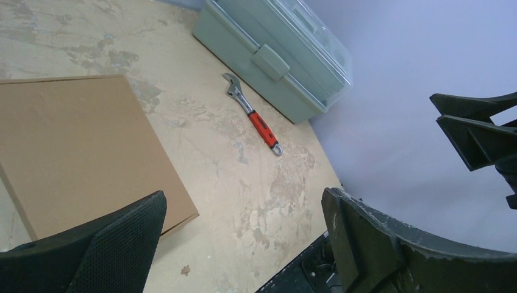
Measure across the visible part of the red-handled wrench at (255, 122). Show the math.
True span: about 25.5 cm
Edge pixels: (224, 74), (277, 155)
Span in pixels = sqrt((277 - 224)^2 + (155 - 74)^2) = 97 px
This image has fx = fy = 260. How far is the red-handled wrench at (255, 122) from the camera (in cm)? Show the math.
Depth = focal length * true span / span in pixels = 260 * 25.5 / 97 = 68.4 cm
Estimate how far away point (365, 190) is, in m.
0.85
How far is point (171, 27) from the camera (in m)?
0.64
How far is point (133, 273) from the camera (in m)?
0.11
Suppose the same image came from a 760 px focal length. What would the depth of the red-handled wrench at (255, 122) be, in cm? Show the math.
Depth = focal length * true span / span in pixels = 760 * 25.5 / 97 = 199.8 cm
